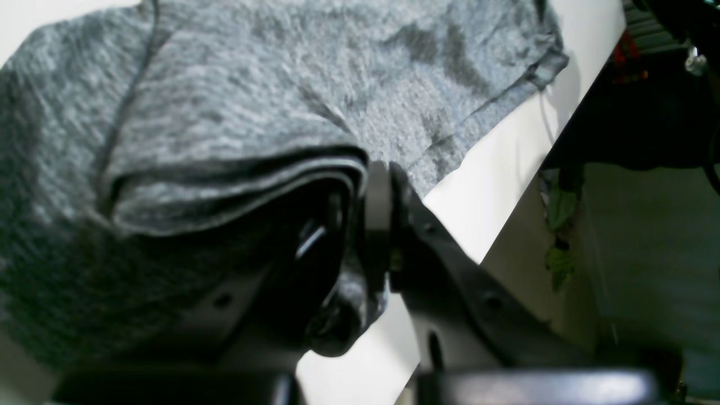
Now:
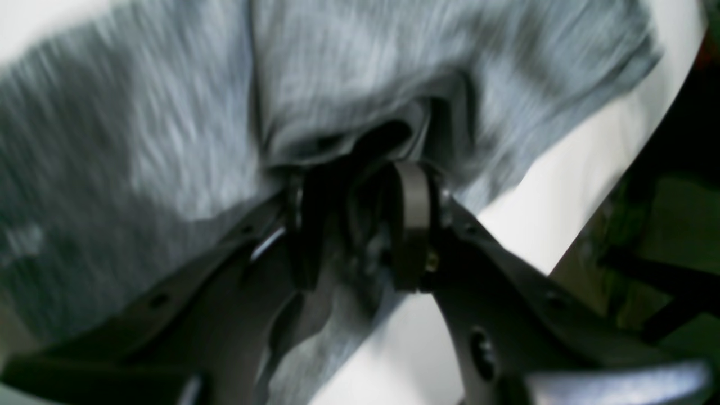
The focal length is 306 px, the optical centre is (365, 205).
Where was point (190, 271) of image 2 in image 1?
on the gripper
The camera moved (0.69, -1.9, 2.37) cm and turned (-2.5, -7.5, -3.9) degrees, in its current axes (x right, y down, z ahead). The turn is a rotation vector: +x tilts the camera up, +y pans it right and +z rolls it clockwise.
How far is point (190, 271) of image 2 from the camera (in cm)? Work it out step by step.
In image 1: it moves with the camera, so can't triangulate
Depth by eye ≈ 6.9 cm
